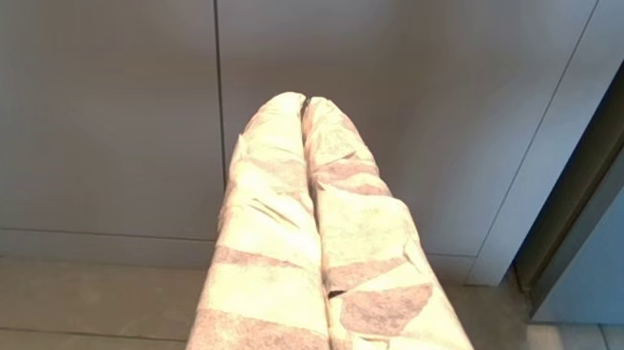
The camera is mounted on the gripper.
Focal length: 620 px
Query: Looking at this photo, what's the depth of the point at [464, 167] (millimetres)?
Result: 1018 millimetres
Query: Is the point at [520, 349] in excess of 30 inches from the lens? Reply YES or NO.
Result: YES
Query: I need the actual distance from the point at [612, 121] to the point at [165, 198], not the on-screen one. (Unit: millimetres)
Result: 707 millimetres
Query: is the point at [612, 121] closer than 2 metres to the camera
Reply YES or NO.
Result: YES
